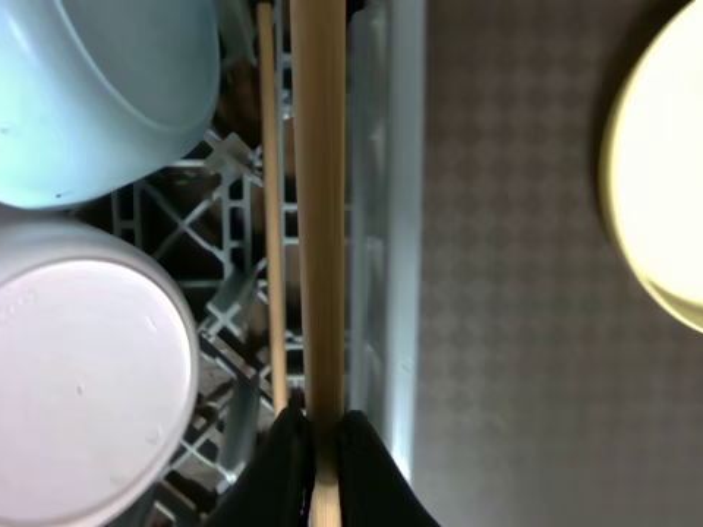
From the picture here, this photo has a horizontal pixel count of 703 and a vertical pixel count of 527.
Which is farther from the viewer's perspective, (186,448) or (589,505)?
(589,505)

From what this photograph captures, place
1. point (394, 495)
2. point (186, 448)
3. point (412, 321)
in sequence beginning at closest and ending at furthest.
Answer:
point (394, 495) < point (412, 321) < point (186, 448)

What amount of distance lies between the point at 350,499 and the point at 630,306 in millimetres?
255

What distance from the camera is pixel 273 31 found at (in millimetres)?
211

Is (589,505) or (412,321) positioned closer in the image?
(412,321)

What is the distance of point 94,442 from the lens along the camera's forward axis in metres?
0.146

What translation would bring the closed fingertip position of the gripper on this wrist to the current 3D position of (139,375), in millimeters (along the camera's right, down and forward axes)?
(-66, 4, 63)

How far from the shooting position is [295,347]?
230mm

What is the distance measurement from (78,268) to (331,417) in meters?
0.099

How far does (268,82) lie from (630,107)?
18.1 centimetres

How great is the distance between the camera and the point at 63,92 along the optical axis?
0.368 ft

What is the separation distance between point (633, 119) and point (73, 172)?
257 millimetres

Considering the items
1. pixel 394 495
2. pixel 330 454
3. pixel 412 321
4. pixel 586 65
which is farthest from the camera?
pixel 586 65

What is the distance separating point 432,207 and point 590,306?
10.4 cm

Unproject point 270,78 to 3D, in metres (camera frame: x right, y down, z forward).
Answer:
(-0.037, -0.083, 0.212)

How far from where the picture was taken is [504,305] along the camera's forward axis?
256mm

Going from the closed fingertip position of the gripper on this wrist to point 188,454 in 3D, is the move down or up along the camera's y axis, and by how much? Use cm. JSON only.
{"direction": "down", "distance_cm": 6.2}

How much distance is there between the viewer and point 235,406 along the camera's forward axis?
230 millimetres

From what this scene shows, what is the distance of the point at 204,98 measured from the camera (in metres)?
0.162

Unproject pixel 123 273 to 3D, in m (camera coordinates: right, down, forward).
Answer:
(-0.075, 0.003, 0.152)

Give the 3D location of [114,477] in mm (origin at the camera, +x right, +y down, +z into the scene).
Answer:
(-79, 71, 152)

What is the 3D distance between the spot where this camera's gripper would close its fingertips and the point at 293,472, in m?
0.025

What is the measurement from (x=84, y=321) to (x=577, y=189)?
0.777 feet

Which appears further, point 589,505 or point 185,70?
point 589,505

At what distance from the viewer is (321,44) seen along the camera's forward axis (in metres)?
0.061

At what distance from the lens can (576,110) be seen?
0.818 ft

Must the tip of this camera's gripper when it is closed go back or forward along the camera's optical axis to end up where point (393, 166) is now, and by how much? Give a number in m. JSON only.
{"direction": "forward", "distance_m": 0.049}
